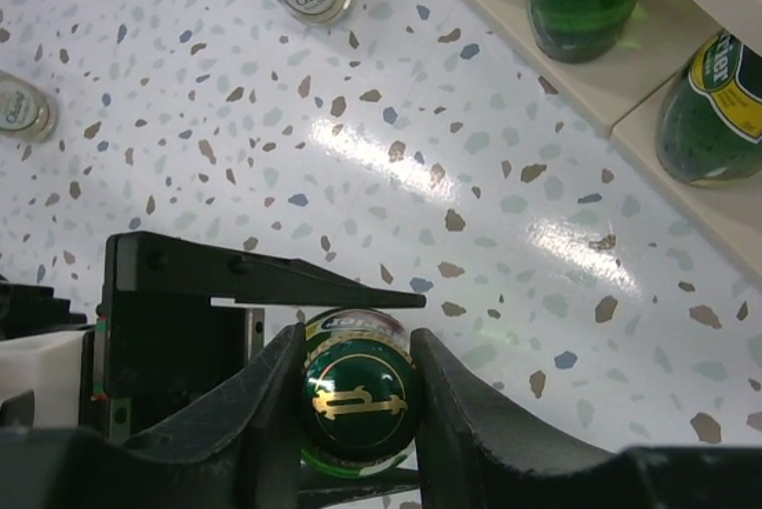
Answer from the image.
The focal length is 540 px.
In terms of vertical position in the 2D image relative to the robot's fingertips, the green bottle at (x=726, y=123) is further up.
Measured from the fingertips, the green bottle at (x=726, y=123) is 22 centimetres away.
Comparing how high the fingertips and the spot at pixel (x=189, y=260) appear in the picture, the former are lower.
